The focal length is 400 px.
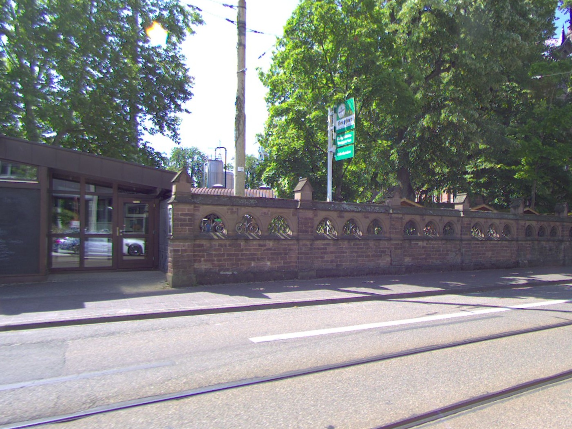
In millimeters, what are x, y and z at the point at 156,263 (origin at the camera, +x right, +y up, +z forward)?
(-3912, -1424, 12489)

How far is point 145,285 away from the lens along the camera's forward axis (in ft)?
32.6

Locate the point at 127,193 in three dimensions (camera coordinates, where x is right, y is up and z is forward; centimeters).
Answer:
(-463, 60, 1225)

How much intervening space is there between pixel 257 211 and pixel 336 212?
2635mm

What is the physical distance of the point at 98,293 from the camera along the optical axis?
356 inches

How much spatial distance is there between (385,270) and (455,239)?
364 cm

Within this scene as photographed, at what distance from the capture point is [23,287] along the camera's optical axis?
921 centimetres

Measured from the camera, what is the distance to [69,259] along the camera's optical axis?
1288 cm

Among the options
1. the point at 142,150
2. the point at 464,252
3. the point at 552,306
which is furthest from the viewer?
the point at 142,150

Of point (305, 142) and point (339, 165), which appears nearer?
point (305, 142)

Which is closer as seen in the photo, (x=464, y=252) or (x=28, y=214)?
(x=28, y=214)

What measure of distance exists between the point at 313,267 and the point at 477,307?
5040mm

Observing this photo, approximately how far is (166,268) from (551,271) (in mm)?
13993

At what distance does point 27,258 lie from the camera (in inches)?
400

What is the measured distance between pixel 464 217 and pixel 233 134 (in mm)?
9224

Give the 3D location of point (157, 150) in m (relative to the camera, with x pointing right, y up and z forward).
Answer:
(-7.86, 3.75, 25.49)

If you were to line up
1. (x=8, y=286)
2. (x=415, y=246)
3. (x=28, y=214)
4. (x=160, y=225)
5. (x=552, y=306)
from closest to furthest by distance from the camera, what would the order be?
(x=552, y=306) → (x=8, y=286) → (x=28, y=214) → (x=160, y=225) → (x=415, y=246)

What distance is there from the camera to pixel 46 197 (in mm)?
11327

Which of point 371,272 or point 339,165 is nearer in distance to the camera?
point 371,272

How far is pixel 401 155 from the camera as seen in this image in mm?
19369

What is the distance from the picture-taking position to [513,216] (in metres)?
16.4

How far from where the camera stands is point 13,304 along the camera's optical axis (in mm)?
7866

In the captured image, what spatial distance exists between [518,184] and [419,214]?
15.1 meters
